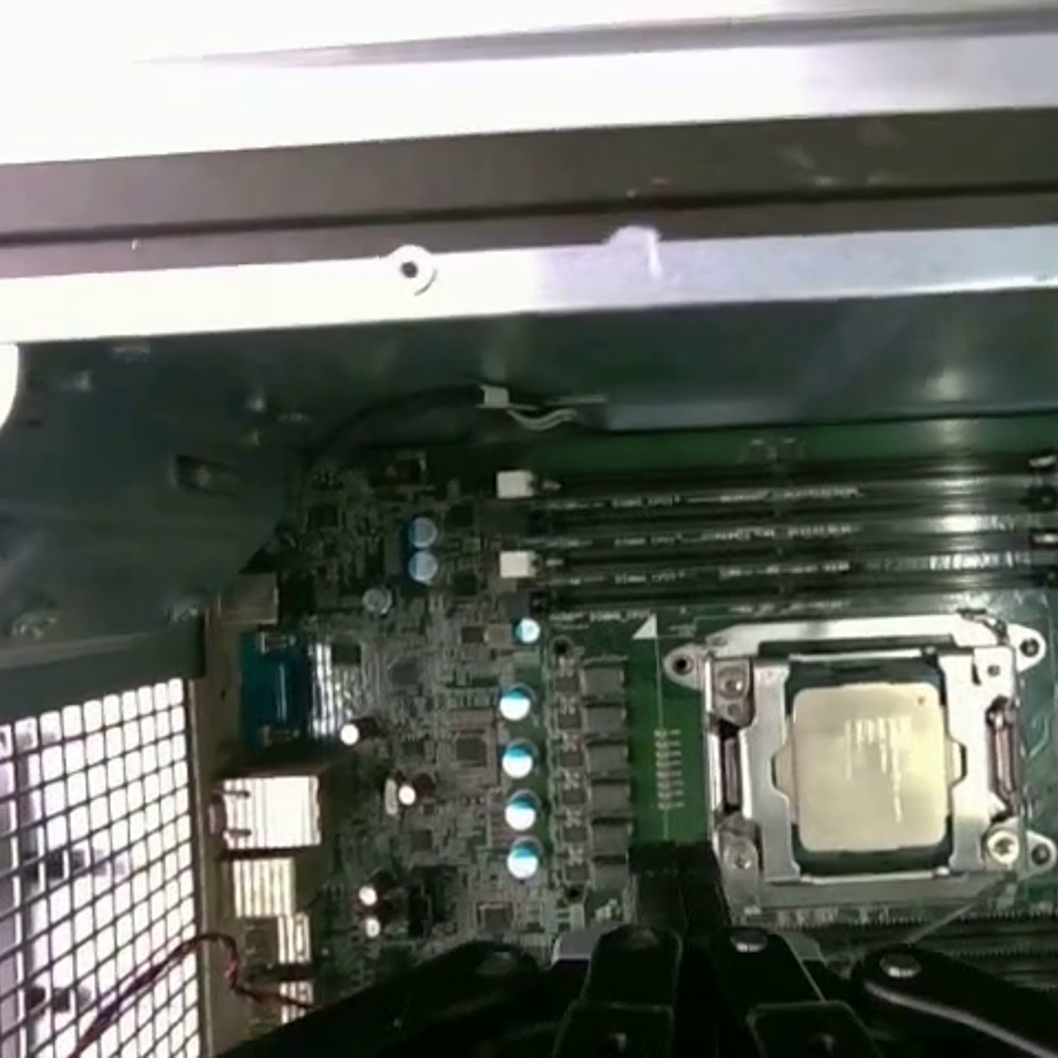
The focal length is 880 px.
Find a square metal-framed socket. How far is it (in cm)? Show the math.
Pixel: (862, 732)
Endpoints: (709, 769), (1022, 752)
Size in pixels = √((1022 − 709)² + (769 − 752)²) = 313 px
Actual size ≈ 8.2 cm
Depth = focal length × actual size ÷ size in pixels = 880 × 8.2 ÷ 313 = 23.1 cm
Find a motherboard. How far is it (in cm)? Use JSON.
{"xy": [975, 684], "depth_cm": 22.9}
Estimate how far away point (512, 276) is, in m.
0.09
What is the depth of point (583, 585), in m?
0.23
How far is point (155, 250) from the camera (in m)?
0.09
